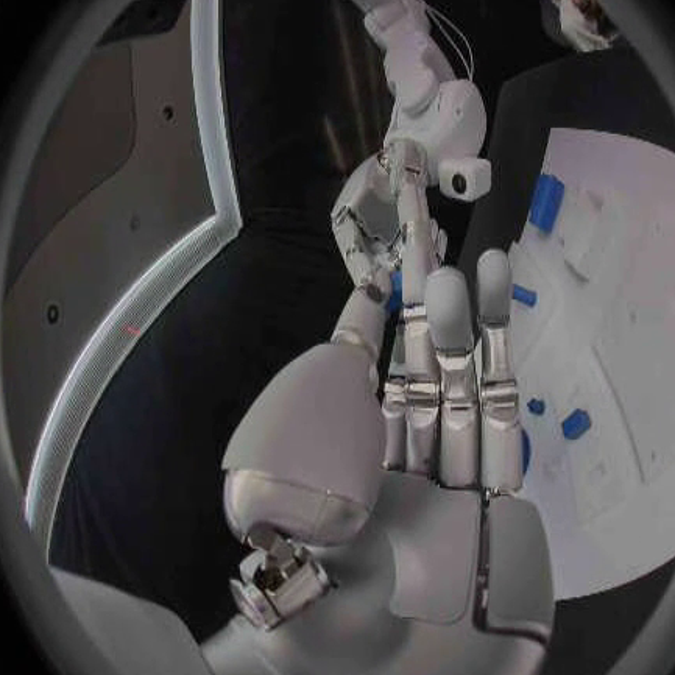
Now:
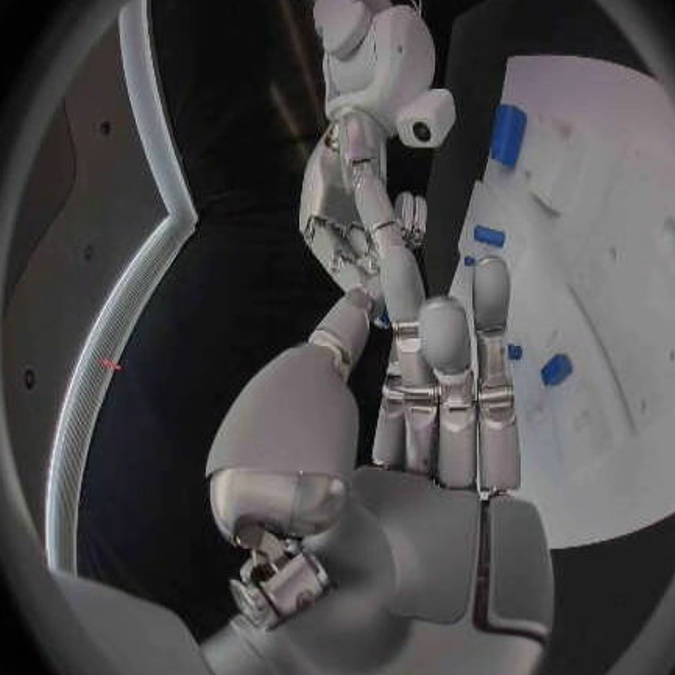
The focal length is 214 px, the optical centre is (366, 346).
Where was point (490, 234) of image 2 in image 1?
[522, 293]
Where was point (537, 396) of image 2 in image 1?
[555, 449]
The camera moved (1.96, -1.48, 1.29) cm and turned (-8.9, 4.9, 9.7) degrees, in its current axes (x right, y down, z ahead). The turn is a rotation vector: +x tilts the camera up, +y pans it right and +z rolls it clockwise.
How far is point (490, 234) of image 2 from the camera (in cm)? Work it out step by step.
Same point in image 1: (522, 293)
Lens distortion: too large to triangulate
Depth ≈ 21.5 cm
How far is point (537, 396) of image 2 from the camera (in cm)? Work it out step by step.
Same point in image 1: (555, 449)
Lens distortion: too large to triangulate
Depth ≈ 17.3 cm
